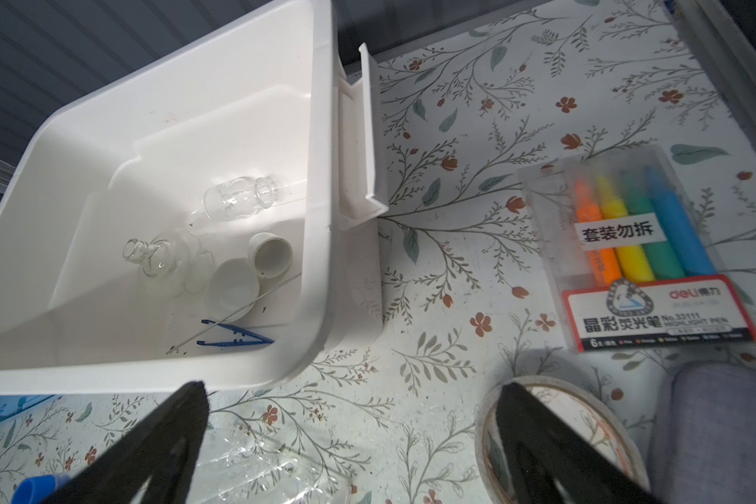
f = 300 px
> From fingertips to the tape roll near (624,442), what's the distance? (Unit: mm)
194
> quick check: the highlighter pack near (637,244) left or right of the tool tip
right
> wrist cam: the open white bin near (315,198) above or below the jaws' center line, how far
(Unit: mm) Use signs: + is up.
+36
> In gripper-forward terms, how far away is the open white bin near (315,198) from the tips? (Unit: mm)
68
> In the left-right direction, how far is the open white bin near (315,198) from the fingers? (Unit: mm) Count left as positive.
+15
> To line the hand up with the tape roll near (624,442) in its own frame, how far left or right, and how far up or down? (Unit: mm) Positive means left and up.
-162, -98
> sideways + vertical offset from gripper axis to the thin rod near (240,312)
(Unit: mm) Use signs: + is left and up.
+118, -139
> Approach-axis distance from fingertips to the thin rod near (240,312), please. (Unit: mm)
195
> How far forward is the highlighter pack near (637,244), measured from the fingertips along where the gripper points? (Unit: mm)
123
